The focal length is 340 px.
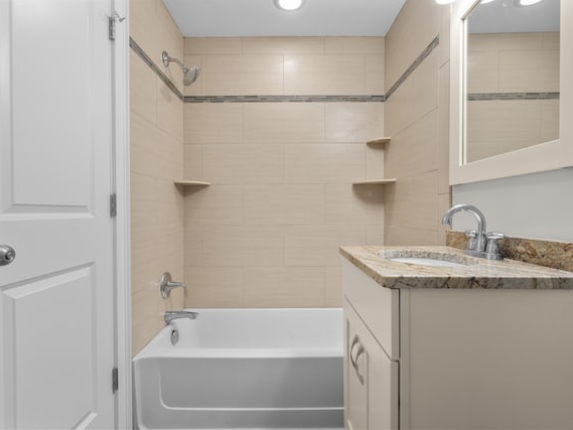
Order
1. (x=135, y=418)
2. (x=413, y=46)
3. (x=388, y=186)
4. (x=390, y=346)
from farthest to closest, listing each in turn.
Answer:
(x=388, y=186) > (x=413, y=46) > (x=135, y=418) > (x=390, y=346)

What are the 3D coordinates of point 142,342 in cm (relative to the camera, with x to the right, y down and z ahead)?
(-72, 64, 172)

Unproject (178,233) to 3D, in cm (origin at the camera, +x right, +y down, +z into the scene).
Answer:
(-74, 12, 234)

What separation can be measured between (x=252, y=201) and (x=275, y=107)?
2.30 feet

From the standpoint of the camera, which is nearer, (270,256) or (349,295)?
(349,295)

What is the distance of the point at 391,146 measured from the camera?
7.70 feet

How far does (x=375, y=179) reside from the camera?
248 cm

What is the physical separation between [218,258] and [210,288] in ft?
0.74

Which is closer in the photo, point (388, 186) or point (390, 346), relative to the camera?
point (390, 346)

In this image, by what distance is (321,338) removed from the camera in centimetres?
242

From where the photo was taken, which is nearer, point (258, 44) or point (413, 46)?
point (413, 46)

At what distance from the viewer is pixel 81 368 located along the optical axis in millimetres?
1234

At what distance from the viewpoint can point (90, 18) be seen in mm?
1272

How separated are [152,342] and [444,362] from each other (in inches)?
59.2

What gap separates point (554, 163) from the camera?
933mm

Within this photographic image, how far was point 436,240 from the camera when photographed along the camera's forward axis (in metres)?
1.69

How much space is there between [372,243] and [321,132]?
2.89 ft

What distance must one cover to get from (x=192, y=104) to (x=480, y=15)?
1.82m

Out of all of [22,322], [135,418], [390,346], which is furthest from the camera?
[135,418]

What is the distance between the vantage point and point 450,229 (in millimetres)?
1539

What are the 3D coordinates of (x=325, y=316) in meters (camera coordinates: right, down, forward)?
(0.28, 0.72, 2.43)

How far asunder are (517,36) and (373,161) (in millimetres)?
1399

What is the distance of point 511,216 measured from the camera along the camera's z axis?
1.14m
